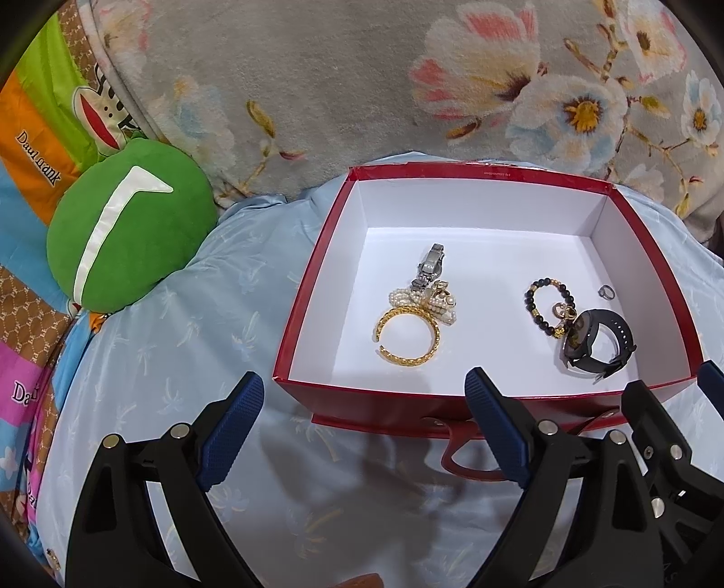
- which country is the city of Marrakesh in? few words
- Morocco
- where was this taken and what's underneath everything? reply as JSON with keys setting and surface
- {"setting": "looks like a bed", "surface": "light blue patterned sheet"}
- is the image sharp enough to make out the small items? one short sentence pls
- Yes, it's evenly lit and the small items are clear enough to make out.
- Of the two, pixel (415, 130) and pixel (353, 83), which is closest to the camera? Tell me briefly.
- Looking at pixel (415, 130) and pixel (353, 83), the camera sits closer to pixel (353, 83).
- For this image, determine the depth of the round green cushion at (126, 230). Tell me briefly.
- The distance between the lens and the round green cushion at (126, 230) is 13.0 inches.
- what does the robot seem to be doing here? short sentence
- It looks like it's picking up or sorting jewelry and other accessories in a box.
